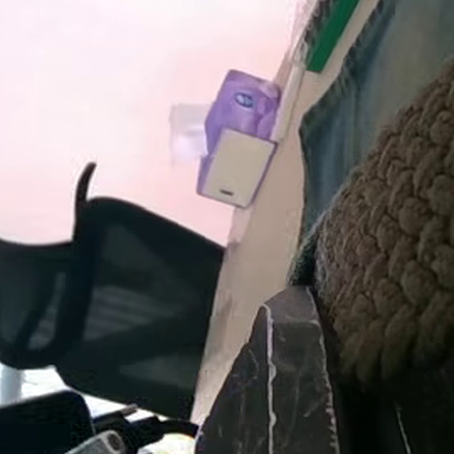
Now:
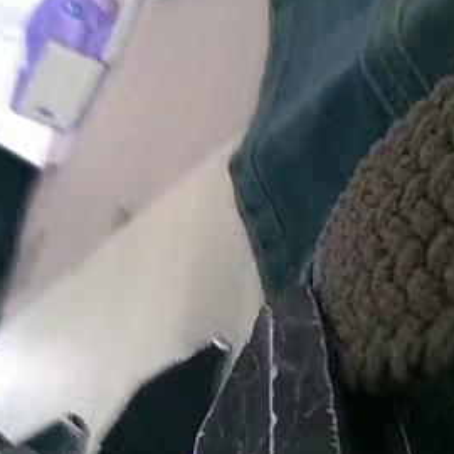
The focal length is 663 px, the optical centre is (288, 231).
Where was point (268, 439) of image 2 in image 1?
on the gripper
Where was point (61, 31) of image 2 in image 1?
[234, 120]
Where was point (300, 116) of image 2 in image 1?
hidden
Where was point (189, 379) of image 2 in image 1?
hidden
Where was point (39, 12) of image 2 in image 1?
[215, 106]
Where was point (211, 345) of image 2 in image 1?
hidden
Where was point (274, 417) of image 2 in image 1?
on the gripper
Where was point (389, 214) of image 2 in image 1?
on the gripper
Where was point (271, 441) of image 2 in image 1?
on the gripper
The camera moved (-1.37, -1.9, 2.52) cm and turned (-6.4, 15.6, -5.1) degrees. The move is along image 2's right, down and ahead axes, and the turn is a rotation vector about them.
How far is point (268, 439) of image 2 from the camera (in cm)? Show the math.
Match in image 1: it moves with the camera, so can't triangulate
Depth ~ 6.3 cm
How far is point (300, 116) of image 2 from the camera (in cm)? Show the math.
Match in image 1: hidden, so can't triangulate
Depth ~ 21.1 cm
